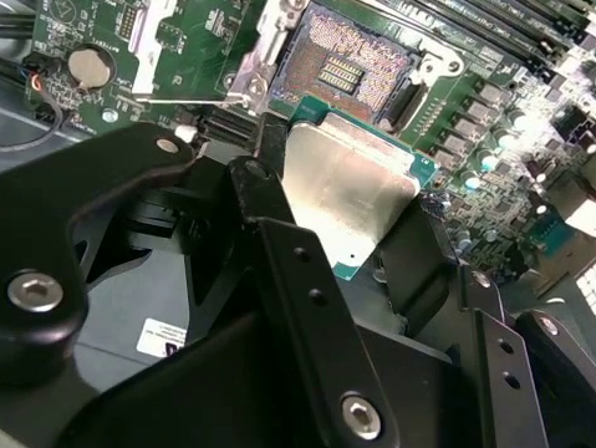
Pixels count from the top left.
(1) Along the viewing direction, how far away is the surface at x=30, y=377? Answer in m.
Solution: ~0.062 m
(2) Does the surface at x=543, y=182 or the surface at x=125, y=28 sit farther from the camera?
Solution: the surface at x=543, y=182
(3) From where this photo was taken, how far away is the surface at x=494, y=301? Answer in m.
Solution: ~0.116 m
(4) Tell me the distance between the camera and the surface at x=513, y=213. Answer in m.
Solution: ~0.288 m
